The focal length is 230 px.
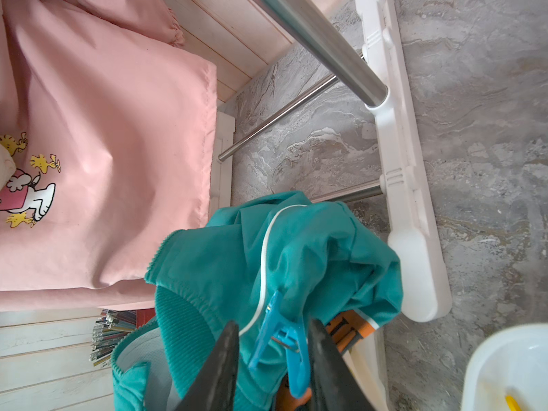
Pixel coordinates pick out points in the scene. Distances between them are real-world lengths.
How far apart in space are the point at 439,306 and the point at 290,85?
1.260 ft

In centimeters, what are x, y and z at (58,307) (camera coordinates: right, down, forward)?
(-33.5, 14.8, 36.0)

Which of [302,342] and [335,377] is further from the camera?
[302,342]

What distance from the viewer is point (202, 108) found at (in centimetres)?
34.9

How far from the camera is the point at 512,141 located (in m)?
0.191

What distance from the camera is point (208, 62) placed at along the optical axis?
1.105 ft

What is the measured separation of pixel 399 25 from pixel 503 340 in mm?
319

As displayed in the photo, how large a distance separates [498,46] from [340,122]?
16.4cm

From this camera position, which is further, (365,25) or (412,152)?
(365,25)

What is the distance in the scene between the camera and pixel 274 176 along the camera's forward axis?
1.378 feet

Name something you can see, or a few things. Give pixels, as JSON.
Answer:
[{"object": "blue clothespin", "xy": [280, 341]}]

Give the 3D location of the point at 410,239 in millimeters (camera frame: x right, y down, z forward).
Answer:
(119, 27, 199)

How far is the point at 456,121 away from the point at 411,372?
0.231 m

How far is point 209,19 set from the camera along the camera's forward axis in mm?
434

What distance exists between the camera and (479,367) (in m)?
0.142

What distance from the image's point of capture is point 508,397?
0.168 metres

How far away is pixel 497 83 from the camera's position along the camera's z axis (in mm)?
203

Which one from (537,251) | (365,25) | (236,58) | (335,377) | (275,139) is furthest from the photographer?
(236,58)
